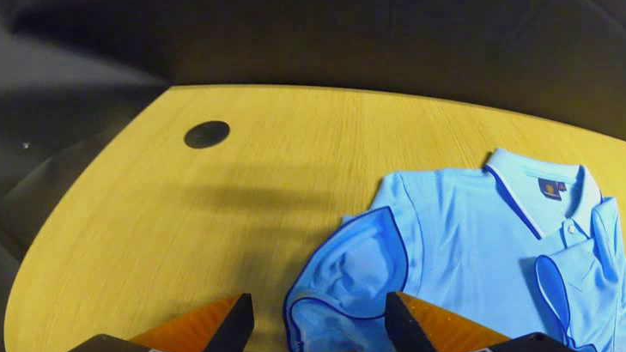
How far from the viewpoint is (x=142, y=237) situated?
186 mm

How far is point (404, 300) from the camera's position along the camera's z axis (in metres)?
0.124

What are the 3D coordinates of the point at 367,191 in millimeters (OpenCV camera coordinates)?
(45, 14, 222)

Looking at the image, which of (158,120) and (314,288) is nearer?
(314,288)

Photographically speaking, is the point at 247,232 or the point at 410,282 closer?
the point at 410,282

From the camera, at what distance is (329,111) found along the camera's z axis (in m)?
0.309

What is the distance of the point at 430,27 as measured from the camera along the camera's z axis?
0.239m

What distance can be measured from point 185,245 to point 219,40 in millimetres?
261

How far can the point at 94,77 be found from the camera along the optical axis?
0.291m

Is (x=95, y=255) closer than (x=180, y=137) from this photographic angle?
Yes

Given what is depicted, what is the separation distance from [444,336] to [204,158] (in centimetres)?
25.1

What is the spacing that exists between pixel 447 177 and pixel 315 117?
15.9 cm

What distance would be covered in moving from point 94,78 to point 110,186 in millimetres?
227

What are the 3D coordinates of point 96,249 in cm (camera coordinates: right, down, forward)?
(-18.3, 7.1, 17.1)

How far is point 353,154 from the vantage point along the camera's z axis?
10.01 inches

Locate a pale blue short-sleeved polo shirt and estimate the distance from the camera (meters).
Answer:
[483, 245], 0.181 meters

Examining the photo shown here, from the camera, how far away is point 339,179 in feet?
0.758

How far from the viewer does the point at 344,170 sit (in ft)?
0.782

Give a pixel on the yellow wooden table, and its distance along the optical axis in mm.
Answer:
(183, 221), 198 mm
